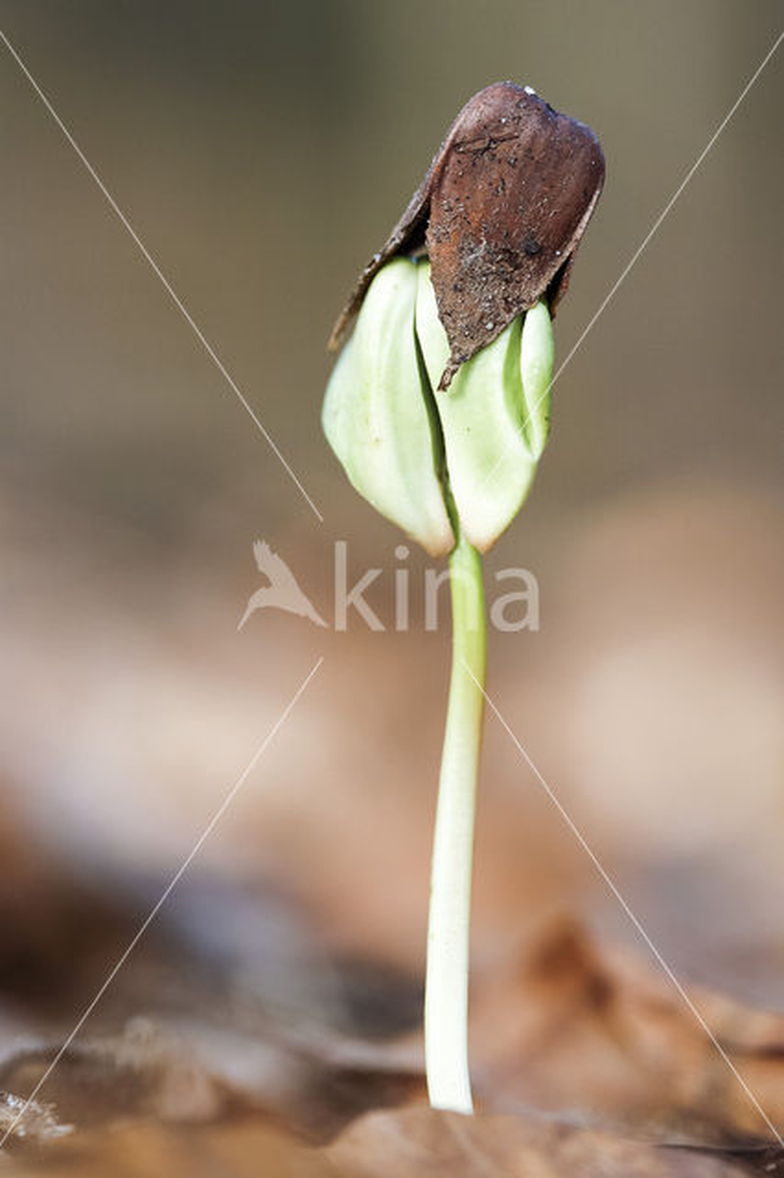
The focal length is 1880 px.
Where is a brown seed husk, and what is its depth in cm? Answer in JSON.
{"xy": [495, 218], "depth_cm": 10.0}
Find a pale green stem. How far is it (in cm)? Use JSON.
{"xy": [453, 842], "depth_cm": 10.3}
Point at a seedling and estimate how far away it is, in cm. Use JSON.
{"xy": [464, 429], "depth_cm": 10.1}
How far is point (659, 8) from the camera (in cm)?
12.2
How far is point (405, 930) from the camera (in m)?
0.118
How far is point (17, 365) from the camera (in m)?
0.122
